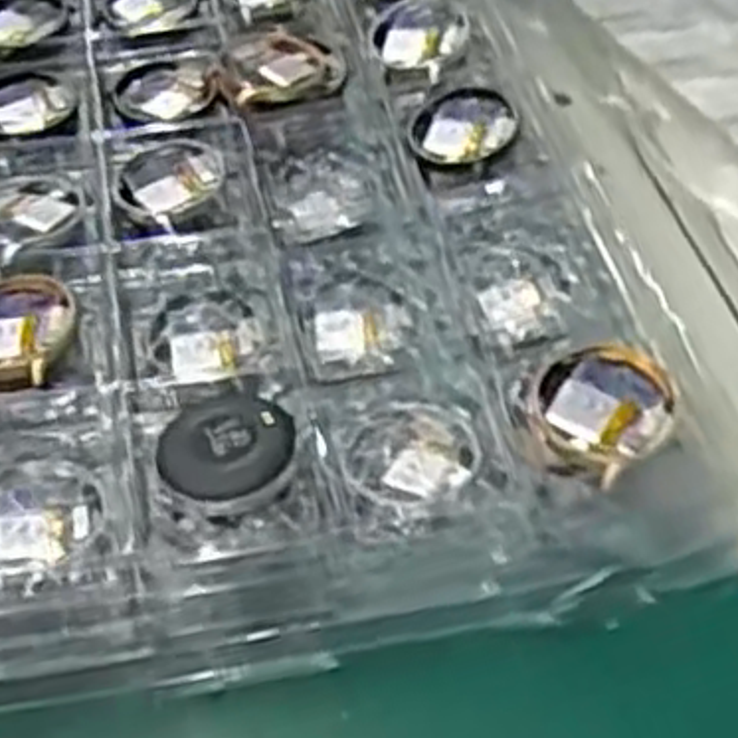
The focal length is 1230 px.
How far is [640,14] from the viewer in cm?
51.6

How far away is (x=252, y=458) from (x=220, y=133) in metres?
0.17

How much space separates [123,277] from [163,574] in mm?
133

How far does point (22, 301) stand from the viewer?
42.1 cm

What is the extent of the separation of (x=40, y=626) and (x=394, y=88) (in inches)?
10.54

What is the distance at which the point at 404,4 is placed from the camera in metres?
0.53

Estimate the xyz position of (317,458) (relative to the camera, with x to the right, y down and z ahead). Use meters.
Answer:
(-0.016, 0.026, 0.376)

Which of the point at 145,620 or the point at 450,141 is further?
the point at 450,141

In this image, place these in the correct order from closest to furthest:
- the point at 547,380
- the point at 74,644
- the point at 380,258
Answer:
the point at 74,644, the point at 547,380, the point at 380,258

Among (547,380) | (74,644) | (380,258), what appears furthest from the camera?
(380,258)

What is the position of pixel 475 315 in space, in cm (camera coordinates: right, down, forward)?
(3.7, -1.9, 42.7)

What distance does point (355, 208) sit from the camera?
469mm

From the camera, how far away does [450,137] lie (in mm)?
476

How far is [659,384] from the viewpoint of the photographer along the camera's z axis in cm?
38.5

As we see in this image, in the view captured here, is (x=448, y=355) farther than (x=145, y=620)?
Yes

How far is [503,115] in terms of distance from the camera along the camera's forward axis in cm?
47.5

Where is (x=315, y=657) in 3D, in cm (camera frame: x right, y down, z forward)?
(-1.5, 8.1, 35.8)

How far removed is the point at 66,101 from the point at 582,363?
0.822ft

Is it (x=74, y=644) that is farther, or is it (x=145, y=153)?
(x=145, y=153)

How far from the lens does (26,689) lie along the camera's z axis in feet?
1.12

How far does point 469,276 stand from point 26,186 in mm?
176

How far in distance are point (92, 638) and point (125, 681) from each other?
18 millimetres

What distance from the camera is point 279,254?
449mm
